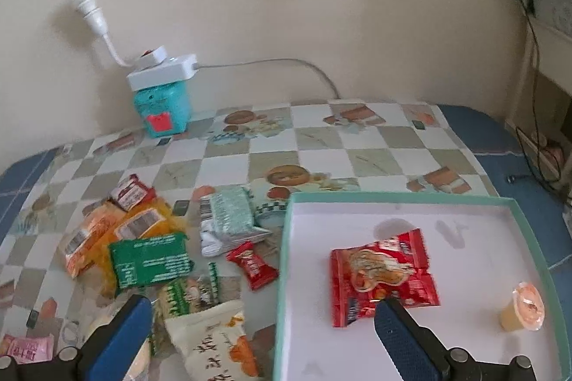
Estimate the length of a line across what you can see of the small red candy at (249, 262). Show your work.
Actual span ≈ 4.3 cm
Endpoints: (237, 247), (267, 284)
Span in the image = √((267 - 237)² + (284 - 247)²) = 48 px
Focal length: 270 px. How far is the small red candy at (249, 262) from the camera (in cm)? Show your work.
Distance from the camera = focal length · actual span / span in the image = 270 · 4.3 / 48 = 24.2 cm
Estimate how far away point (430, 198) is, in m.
0.245
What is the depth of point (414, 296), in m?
0.167
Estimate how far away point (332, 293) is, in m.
0.215
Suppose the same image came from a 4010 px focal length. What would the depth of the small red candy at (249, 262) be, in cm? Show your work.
Distance from the camera = focal length · actual span / span in the image = 4010 · 4.3 / 48 = 359.2 cm
